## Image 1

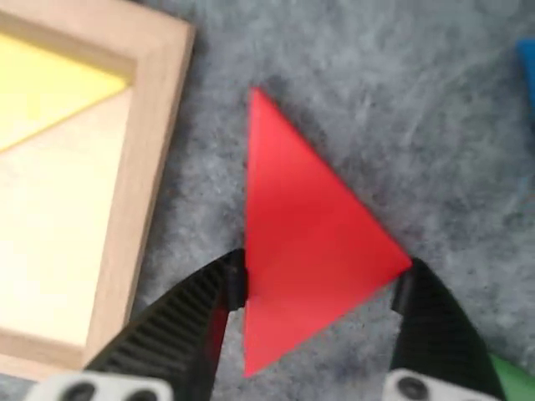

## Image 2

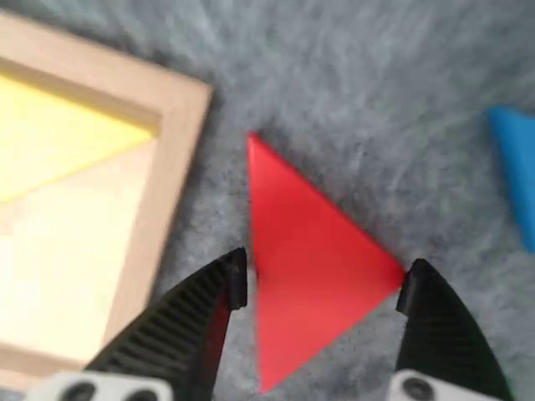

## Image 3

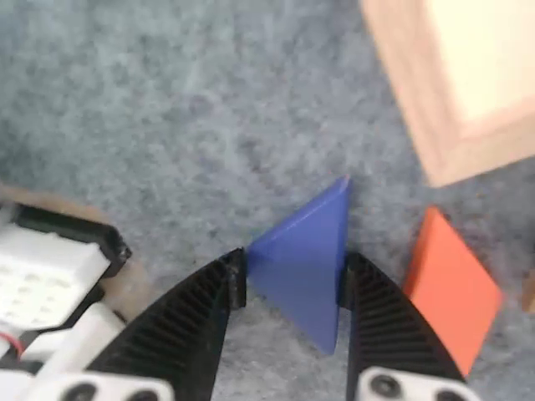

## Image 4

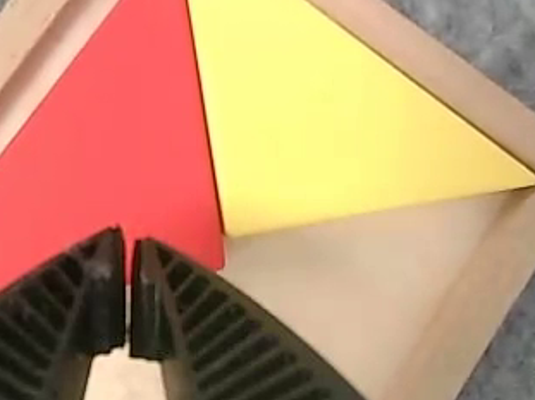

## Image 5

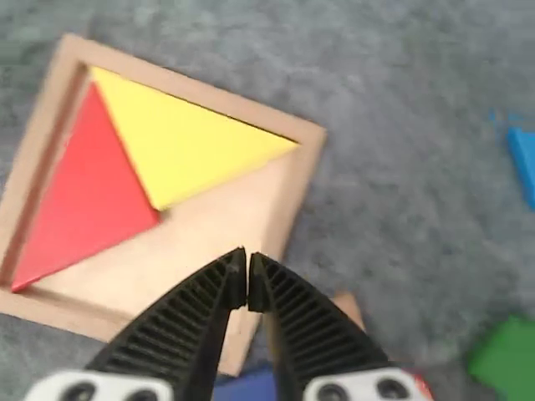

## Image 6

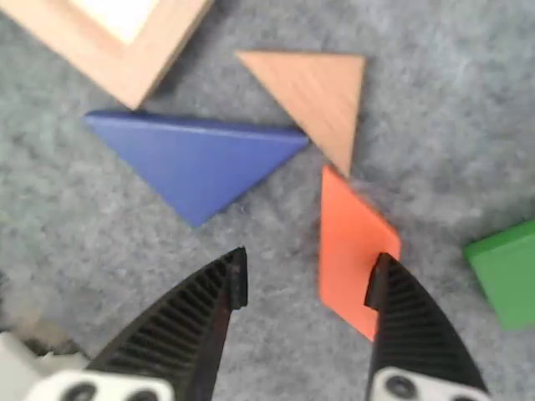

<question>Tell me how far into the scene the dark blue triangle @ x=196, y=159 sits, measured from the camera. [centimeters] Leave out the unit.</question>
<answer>11.6</answer>
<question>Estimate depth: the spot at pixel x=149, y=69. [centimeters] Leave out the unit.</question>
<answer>10.4</answer>
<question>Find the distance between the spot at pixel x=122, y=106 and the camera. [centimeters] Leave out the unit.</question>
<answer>11.8</answer>
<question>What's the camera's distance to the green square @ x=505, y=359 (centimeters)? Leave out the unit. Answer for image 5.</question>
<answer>18.0</answer>
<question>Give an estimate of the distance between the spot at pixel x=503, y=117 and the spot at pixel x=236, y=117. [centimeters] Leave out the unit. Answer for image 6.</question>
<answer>7.8</answer>
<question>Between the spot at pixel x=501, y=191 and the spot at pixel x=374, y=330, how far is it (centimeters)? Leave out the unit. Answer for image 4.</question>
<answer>4.0</answer>
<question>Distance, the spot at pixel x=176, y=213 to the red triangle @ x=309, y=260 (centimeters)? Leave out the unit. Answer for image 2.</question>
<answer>4.3</answer>
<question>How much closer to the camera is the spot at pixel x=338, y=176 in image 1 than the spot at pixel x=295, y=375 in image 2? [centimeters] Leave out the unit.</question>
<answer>4.1</answer>
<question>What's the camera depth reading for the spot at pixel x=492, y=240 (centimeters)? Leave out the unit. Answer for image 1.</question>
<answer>11.0</answer>
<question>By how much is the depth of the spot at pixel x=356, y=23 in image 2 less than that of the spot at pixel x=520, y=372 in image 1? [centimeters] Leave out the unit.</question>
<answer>3.0</answer>
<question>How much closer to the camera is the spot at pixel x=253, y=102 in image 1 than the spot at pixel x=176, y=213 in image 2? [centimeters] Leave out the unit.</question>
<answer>2.4</answer>
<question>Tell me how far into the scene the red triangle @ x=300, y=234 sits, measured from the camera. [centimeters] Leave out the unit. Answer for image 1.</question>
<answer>10.7</answer>
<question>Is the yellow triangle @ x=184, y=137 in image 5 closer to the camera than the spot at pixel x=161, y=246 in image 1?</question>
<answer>nope</answer>
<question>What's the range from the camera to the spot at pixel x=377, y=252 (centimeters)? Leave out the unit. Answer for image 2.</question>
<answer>11.2</answer>
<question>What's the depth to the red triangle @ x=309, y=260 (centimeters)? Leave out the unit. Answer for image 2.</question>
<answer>11.4</answer>
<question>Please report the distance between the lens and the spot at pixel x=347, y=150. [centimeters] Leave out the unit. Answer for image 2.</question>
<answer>10.9</answer>
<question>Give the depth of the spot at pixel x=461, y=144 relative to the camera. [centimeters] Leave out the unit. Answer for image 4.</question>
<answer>17.1</answer>
